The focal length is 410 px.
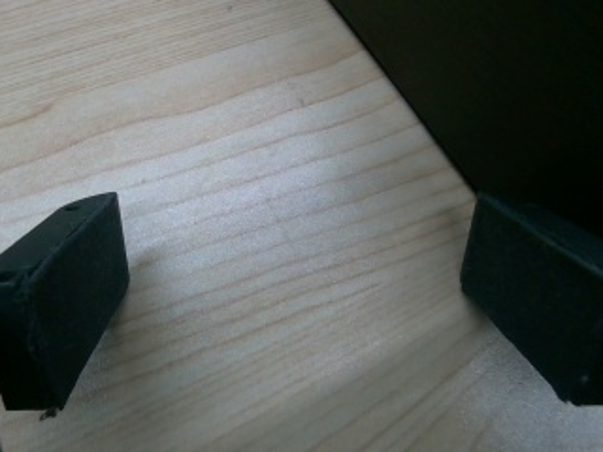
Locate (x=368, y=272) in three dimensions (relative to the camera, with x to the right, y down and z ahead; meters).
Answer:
(0.016, 0.011, 0.102)

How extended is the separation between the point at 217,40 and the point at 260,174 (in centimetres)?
5.2

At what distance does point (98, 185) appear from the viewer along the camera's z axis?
10.5cm

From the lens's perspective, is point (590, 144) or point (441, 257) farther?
point (441, 257)

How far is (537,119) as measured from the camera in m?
0.085

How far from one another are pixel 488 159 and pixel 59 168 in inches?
4.38

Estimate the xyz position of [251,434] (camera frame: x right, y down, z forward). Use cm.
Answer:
(-1.1, 4.4, 8.5)

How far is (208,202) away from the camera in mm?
106

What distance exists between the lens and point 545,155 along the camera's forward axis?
87mm

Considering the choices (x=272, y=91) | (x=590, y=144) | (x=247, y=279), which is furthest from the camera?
(x=272, y=91)

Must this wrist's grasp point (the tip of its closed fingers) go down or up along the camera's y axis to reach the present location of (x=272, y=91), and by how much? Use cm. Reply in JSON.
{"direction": "up", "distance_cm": 4.3}

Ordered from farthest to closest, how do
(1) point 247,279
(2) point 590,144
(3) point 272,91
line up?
(3) point 272,91 > (1) point 247,279 > (2) point 590,144

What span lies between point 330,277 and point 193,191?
0.140ft

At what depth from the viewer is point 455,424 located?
0.295 ft

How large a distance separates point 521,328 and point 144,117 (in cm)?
10.7

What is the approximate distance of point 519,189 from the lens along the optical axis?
0.314 ft

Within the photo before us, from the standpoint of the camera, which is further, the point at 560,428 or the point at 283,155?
the point at 283,155

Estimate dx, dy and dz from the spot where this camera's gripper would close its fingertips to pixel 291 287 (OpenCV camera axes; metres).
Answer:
(-0.003, 0.013, -0.013)

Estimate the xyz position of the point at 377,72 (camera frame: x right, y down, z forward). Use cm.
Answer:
(2.3, -4.8, 12.9)

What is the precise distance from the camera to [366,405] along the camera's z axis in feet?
0.295

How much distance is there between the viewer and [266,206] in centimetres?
10.7

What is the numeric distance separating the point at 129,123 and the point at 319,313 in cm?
7.6

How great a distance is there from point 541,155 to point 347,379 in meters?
0.062

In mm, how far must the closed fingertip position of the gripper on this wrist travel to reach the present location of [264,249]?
14

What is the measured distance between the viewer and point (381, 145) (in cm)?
11.8

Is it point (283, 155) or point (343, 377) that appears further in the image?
point (283, 155)

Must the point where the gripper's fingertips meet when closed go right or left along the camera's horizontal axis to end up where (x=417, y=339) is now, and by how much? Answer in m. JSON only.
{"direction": "right", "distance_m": 0.026}
